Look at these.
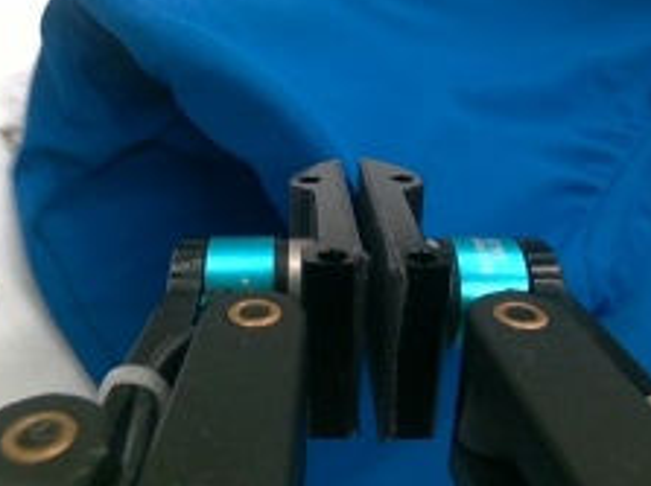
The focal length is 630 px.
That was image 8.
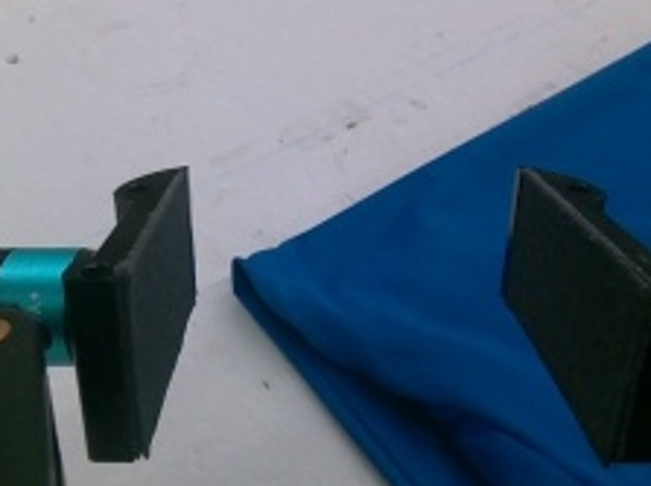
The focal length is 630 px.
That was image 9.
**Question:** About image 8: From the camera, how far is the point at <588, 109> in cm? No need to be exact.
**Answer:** The distance from the camera to the point at <588, 109> comes out to 24 centimetres.

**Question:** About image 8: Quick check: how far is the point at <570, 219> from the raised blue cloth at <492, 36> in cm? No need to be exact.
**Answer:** Straight-line distance, the point at <570, 219> to the raised blue cloth at <492, 36>: 7 centimetres.

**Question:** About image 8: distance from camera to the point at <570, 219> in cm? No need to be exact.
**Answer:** As far as I can tell, the point at <570, 219> is 22 centimetres from the camera.

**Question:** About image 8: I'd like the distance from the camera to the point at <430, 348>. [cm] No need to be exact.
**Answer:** Measured from the camera, the point at <430, 348> is 9 centimetres away.

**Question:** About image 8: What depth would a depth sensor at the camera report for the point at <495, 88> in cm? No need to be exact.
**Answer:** The camera is separated from the point at <495, 88> by 22 centimetres.

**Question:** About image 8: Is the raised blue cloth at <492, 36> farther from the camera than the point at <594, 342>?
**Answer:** yes

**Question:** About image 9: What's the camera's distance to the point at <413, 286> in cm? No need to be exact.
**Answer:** In camera coordinates, the point at <413, 286> has a depth of 19 centimetres.

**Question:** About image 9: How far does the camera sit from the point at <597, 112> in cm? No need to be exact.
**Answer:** The camera is separated from the point at <597, 112> by 26 centimetres.

